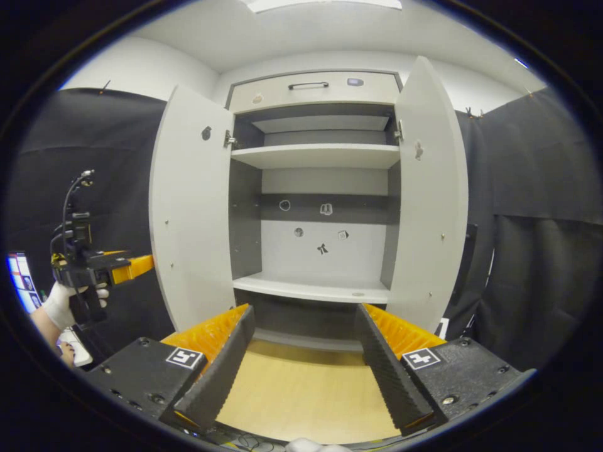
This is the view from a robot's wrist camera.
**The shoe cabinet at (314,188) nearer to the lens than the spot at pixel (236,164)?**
no

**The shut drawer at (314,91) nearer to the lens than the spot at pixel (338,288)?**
yes

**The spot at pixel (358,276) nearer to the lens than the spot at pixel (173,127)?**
no

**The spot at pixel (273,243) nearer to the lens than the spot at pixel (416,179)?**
no

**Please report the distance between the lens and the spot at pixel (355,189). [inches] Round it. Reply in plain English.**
Close to 30 inches.

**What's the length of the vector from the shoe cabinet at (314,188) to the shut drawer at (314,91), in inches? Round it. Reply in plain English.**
It's about 17 inches.

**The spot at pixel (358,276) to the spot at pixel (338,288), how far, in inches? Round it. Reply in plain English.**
8 inches

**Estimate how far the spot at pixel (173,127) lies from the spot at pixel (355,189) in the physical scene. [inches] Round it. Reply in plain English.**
About 26 inches.

